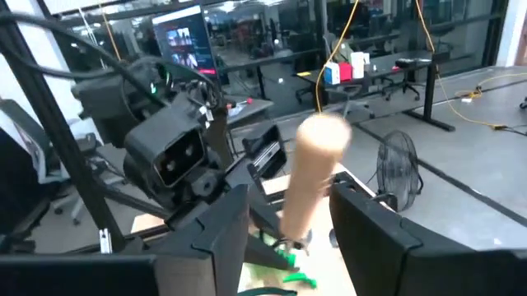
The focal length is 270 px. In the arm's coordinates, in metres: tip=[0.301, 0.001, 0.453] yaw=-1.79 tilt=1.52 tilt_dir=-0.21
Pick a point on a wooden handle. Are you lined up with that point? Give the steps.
Wooden handle: at (311, 178)
Where the gripper would land if it went straight down: (293, 192)
Offset right in the picture ≈ 0.008 m
Offset up in the picture ≈ -0.004 m
Picture right, in the arm's axes = (cos(yaw), sin(yaw)) = (cos(-1.79), sin(-1.79)) = (-0.217, -0.976)
Picture up, in the arm's axes = (-sin(yaw), cos(yaw)) = (0.976, -0.217)
Move = offset right × picture right + offset up × picture up = 0.008 × (-0.217, -0.976) + (-0.004) × (0.976, -0.217) = (-0.006, -0.007) m
New position = tip + move = (0.301, 0.001) + (-0.006, -0.007) = (0.295, -0.006) m
Distance to move = √((-0.006)² + (-0.007)²) = 0.009 m
Lined up (within 0.02 m)? 0.009 < 0.02, so yes
